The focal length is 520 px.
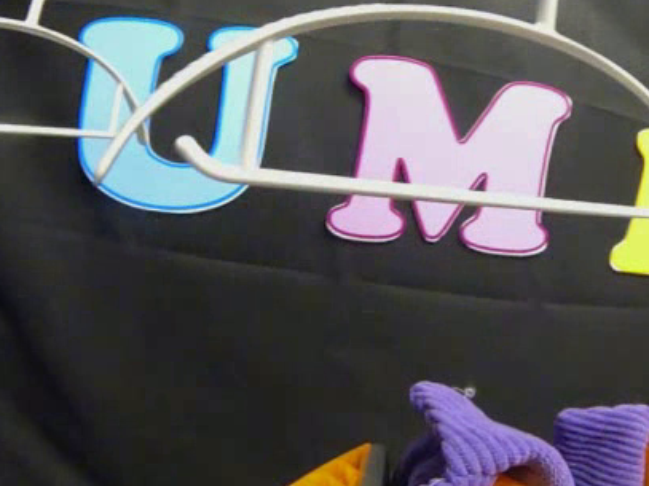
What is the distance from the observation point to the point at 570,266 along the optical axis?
2.545 feet

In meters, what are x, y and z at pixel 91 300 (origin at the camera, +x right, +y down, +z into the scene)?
(-0.358, 0.104, 0.721)

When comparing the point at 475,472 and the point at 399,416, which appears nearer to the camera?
the point at 475,472

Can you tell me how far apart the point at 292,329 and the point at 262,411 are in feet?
0.58

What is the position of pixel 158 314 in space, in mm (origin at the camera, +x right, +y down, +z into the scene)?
(-251, 124, 734)

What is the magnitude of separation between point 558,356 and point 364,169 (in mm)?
506

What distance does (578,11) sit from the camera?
68.9 centimetres

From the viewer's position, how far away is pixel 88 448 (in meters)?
0.78

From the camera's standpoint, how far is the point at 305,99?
0.69 metres

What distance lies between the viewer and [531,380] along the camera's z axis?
0.82 meters

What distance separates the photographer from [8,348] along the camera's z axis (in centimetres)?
73.1

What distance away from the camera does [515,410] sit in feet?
2.71

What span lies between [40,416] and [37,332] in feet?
0.62

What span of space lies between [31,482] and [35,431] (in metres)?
0.17

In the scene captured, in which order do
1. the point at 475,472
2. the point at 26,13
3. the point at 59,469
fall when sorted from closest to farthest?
1. the point at 475,472
2. the point at 26,13
3. the point at 59,469

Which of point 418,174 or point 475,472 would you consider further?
point 418,174

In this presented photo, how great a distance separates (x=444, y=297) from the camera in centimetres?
76.5

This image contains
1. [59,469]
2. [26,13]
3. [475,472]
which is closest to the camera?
[475,472]

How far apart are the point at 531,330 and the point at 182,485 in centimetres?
69.5

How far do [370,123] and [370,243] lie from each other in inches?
7.65

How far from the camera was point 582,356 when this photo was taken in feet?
2.68

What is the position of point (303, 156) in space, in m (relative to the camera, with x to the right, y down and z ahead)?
(-0.031, -0.136, 0.706)
